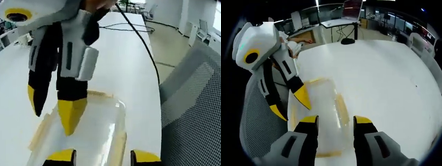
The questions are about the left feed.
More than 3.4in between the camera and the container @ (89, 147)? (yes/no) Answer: Yes.
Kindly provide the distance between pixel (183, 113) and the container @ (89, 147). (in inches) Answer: 8.4in.
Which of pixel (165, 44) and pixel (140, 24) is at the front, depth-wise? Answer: Pixel (140, 24).
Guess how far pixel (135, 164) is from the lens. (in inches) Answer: 3.1in.
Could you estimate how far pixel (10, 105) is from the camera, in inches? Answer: 9.8in.
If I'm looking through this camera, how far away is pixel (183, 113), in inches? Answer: 8.8in.
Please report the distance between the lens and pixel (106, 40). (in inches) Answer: 21.9in.
